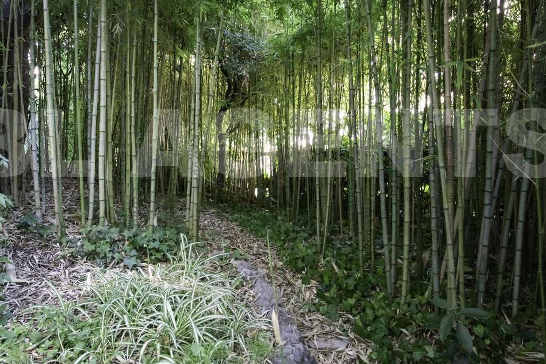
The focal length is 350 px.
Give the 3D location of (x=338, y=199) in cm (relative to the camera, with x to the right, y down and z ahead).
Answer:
(61, 16, 325)

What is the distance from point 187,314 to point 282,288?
798 millimetres

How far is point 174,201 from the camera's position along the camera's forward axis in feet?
11.0

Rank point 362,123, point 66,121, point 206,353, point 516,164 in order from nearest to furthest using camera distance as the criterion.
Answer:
point 206,353 < point 516,164 < point 362,123 < point 66,121

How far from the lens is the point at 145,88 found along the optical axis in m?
2.99

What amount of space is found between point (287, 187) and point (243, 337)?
2.15m

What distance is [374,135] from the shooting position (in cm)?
265

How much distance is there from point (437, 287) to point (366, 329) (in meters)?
0.38

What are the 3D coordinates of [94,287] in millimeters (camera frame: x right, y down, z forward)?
(-825, 488, 1604)

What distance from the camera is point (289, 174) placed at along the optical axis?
11.9 ft

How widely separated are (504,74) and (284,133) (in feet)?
7.72

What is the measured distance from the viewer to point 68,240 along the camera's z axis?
204cm

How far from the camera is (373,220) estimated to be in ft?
7.15

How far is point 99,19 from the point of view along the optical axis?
2.07m

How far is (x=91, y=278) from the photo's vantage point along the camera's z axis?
179 centimetres

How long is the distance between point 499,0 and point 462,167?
0.77 meters

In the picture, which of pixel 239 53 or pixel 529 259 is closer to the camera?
pixel 529 259

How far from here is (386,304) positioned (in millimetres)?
1742

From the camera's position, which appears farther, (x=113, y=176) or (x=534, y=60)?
(x=113, y=176)

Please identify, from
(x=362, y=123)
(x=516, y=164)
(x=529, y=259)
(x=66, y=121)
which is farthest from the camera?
(x=66, y=121)

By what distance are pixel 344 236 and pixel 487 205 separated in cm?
148

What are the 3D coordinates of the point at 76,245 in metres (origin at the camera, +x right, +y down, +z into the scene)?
(-1.15, 0.37, 2.03)

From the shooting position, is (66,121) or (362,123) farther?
(66,121)
